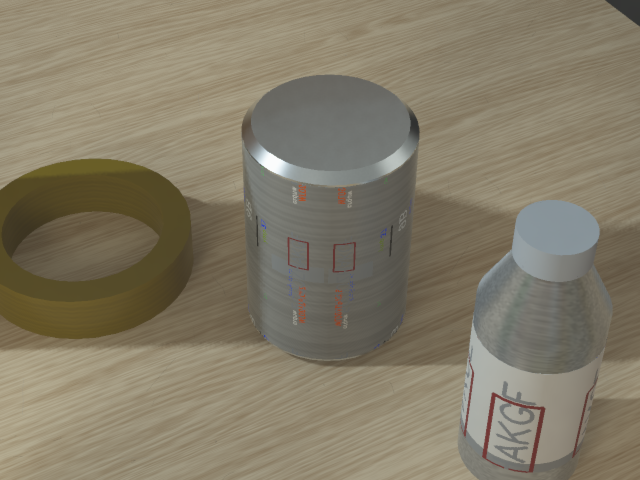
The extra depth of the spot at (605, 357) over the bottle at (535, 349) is 115 mm.
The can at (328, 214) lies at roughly 521 mm from the camera.
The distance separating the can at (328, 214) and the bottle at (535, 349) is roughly 102 mm.
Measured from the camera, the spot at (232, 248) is 639 mm away.
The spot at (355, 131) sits 530 mm from the camera.
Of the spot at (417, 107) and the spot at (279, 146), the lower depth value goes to the spot at (279, 146).
